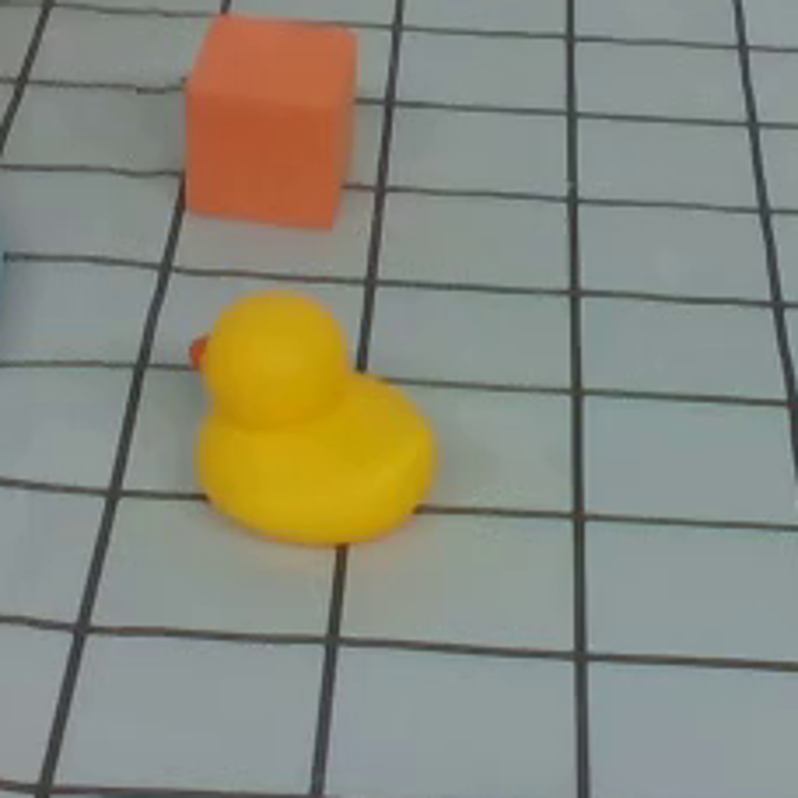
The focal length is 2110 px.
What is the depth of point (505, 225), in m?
0.539
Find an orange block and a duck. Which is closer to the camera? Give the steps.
Orange block: pixel (271, 82), depth ≈ 52.1 cm
Duck: pixel (316, 456), depth ≈ 43.6 cm
Compare the depths: 43.6 < 52.1
Answer: duck
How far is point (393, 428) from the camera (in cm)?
44.5
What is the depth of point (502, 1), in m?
0.627
